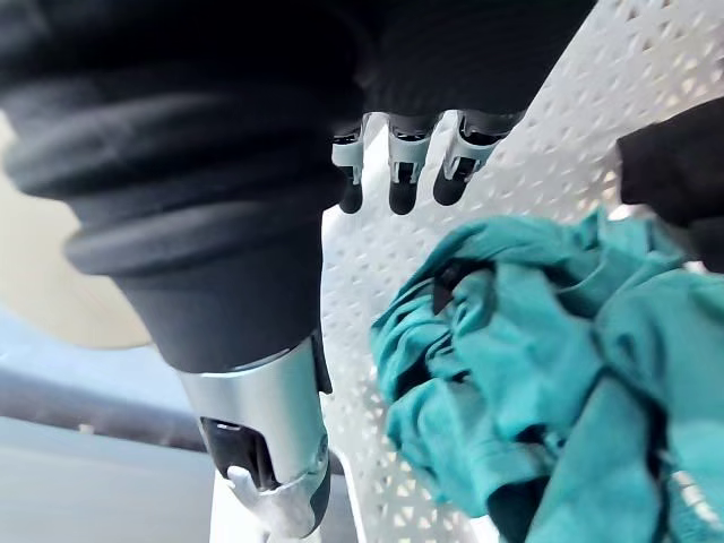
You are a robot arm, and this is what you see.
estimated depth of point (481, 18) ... 6.0 cm
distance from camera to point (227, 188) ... 5.2 cm
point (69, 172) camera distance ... 4.7 cm
